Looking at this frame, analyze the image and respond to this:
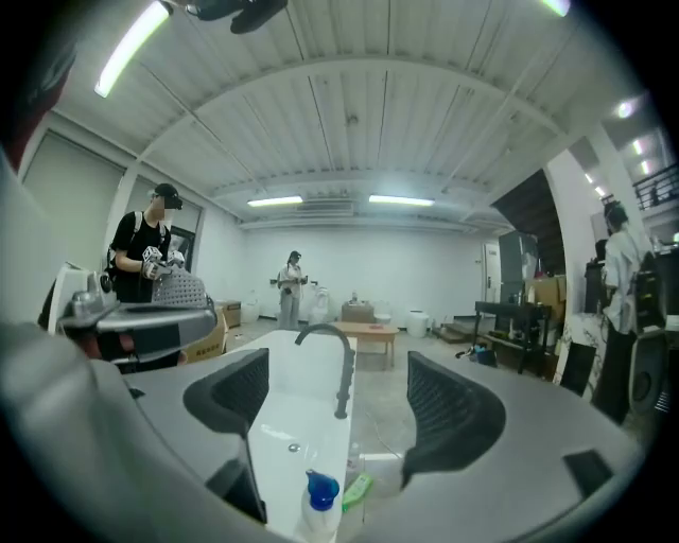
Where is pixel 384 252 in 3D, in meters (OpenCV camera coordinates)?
(1.098, -0.518, 3.705)

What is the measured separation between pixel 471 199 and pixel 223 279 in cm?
571.1

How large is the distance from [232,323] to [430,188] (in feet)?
14.680

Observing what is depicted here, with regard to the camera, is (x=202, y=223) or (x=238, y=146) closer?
(x=238, y=146)

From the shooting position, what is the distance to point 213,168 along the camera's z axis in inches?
80.02

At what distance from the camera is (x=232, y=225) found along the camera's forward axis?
3599 millimetres

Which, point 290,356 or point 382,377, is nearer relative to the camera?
point 290,356

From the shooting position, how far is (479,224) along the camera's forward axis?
9.635ft

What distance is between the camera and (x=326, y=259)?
3.833m

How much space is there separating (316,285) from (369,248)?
60.95 inches

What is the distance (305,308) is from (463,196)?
412.4 cm

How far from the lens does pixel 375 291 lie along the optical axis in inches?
143.97

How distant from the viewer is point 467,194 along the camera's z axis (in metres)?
2.313

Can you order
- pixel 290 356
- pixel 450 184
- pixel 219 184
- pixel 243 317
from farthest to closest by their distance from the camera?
1. pixel 243 317
2. pixel 219 184
3. pixel 450 184
4. pixel 290 356

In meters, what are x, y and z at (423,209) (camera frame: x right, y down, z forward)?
(1.950, -1.493, 3.257)

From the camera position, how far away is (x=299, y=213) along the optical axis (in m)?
3.454

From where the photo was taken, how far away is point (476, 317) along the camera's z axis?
188.9 cm
